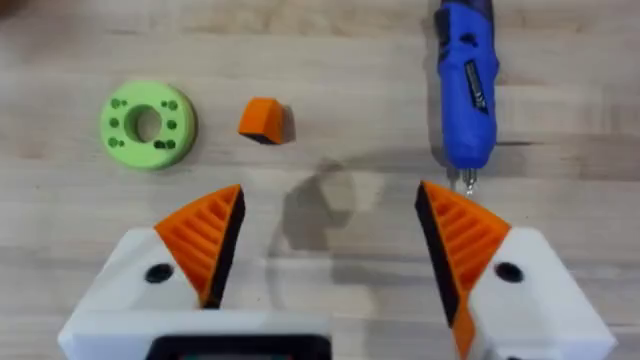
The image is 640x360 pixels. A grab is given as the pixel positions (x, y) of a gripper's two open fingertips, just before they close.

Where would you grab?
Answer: [[153, 125], [168, 76]]

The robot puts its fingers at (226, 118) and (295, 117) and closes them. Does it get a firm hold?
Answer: Yes

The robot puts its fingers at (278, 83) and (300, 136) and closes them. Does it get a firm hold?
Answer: No

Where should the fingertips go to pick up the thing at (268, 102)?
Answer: [[235, 117], [286, 118]]

